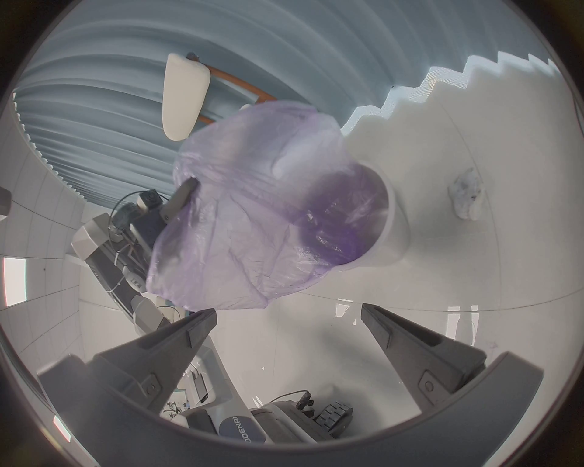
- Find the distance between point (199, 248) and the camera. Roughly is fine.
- 17 cm
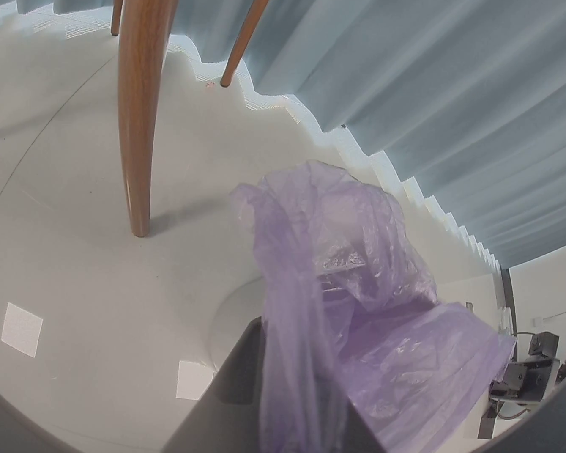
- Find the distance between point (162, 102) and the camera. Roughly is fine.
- 38 cm
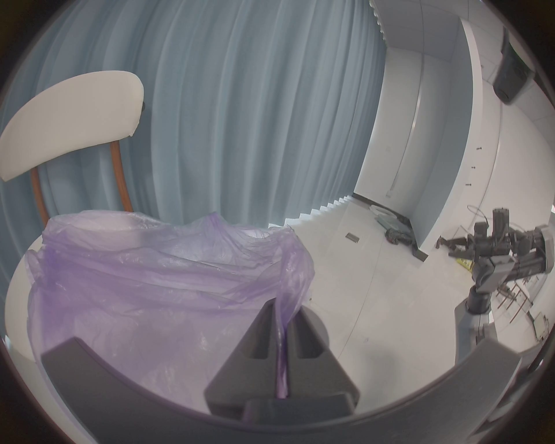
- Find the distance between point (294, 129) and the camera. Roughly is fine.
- 82 cm
